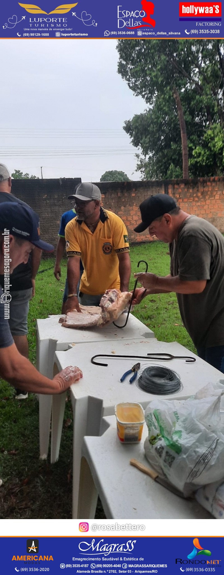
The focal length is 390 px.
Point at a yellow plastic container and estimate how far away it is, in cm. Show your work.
Pixel: (129, 422)
Opposite edges: (128, 403), (131, 442)
Size in the image = √((131 - 128)² + (442 - 403)²) = 39 px
Actual size ≈ 14.0 cm
Depth = focal length × actual size / size in the image = 390 × 14.0 / 39 = 140.0 cm
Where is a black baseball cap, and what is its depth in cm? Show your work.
Pixel: (154, 209)
Opposite edges: (133, 228), (170, 195)
Size in the image = √((170 - 133)² + (228 - 195)²) = 50 px
Actual size ≈ 25.8 cm
Depth = focal length × actual size / size in the image = 390 × 25.8 / 50 = 201.2 cm
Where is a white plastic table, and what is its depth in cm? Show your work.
Pixel: (112, 390)
Opposite edges: (51, 431), (182, 347)
Size in the image = √((182 - 51)² + (431 - 347)²) = 156 px
Actual size ≈ 71.0 cm
Depth = focal length × actual size / size in the image = 390 × 71.0 / 156 = 177.5 cm
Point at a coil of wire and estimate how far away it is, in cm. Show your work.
Pixel: (159, 380)
Opposite edges: (138, 378), (182, 384)
Size in the image = √((182 - 138)² + (384 - 378)²) = 44 px
Actual size ≈ 19.3 cm
Depth = focal length × actual size / size in the image = 390 × 19.3 / 44 = 171.1 cm
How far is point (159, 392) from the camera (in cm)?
161.8
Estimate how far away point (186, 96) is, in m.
2.798
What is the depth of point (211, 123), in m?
2.924
